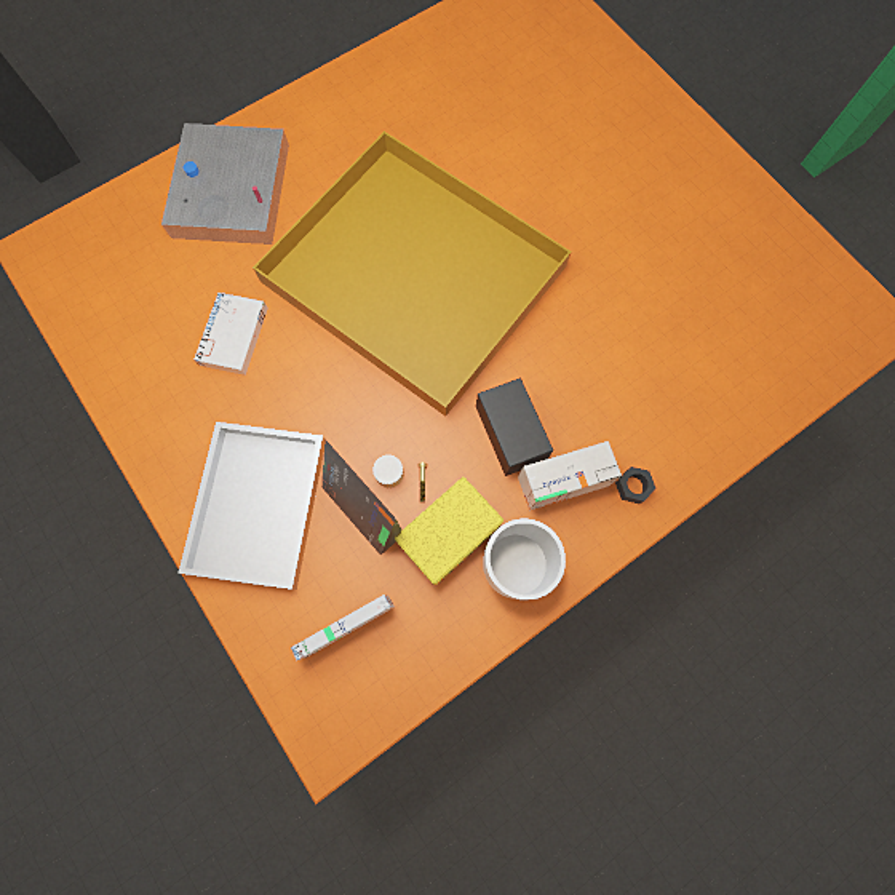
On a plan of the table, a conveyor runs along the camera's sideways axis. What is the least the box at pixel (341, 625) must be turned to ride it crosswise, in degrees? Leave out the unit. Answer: 60
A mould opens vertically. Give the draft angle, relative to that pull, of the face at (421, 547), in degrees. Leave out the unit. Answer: 90
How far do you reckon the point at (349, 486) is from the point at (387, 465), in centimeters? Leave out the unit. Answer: 6.5
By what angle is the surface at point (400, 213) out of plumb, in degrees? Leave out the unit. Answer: 90
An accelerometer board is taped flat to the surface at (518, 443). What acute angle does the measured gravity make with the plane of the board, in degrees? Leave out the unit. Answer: 90
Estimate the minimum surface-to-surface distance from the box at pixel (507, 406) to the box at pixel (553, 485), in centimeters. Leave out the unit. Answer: 0.6
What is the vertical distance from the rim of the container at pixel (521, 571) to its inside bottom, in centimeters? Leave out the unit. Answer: 6.9
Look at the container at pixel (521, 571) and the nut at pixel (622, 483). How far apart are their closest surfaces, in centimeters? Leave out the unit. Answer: 9.4
